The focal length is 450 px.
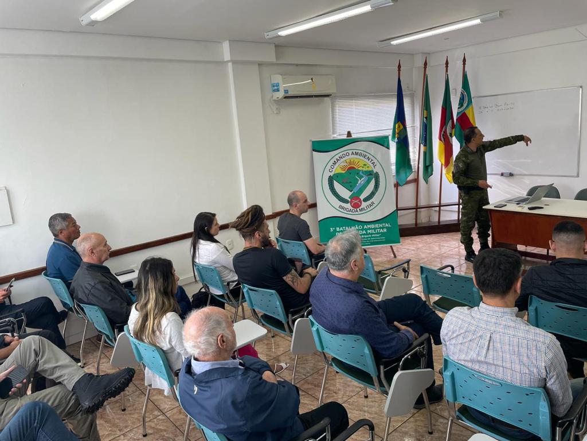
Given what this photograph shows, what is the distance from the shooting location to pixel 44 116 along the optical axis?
3.93m

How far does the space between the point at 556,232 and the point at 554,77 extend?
4426 mm

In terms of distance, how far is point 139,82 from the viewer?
451cm

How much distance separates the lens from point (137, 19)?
12.4 feet

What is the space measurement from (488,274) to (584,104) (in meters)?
5.27

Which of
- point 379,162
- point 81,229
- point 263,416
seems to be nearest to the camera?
point 263,416

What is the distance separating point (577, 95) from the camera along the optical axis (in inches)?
234

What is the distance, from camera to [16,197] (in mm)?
3830

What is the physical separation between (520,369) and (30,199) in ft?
12.9

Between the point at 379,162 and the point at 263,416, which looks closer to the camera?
the point at 263,416

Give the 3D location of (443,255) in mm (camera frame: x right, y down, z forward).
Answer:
(1986, 467, 5922)

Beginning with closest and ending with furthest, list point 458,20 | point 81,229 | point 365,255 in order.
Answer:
1. point 365,255
2. point 81,229
3. point 458,20

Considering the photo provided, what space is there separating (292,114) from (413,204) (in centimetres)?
306

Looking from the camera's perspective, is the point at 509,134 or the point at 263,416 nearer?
the point at 263,416

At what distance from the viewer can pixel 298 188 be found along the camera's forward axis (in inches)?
245

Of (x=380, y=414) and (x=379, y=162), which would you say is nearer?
(x=380, y=414)

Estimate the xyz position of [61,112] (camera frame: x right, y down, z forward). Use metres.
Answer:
(-2.09, -0.97, 4.02)

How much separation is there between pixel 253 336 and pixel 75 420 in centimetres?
109

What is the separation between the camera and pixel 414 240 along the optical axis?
6863 millimetres

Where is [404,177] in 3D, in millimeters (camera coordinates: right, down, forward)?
(1734, -677, 6988)

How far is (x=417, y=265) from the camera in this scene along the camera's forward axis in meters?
5.66

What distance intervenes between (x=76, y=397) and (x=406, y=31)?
16.8 ft

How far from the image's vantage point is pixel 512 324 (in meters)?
1.84
